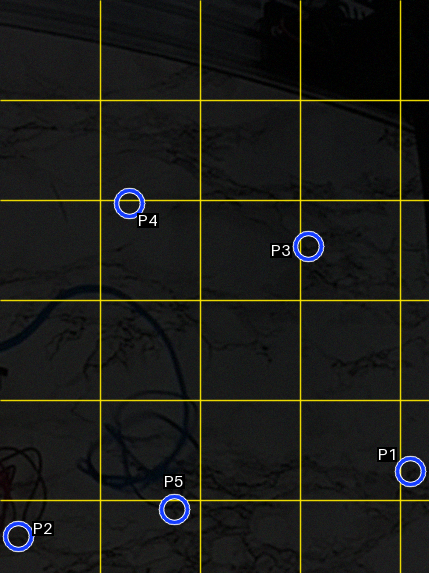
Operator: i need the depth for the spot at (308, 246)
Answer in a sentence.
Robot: The estimated depth of the spot at (308, 246) from the camera is 49.6cm.
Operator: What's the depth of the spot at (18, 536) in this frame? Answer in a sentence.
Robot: Judging by eye, the spot at (18, 536) is 35.0cm from the camera.
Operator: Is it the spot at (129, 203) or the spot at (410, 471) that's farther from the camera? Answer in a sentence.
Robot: Seen from the camera, of the spot at (129, 203) and the spot at (410, 471) the further one is the spot at (410, 471).
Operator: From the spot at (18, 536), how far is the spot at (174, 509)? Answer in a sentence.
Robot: The spot at (18, 536) and the spot at (174, 509) are 11.1cm apart.
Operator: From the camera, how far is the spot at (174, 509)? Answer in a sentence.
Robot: Relative to the camera, the spot at (174, 509) sits at a depth of 40.7cm.
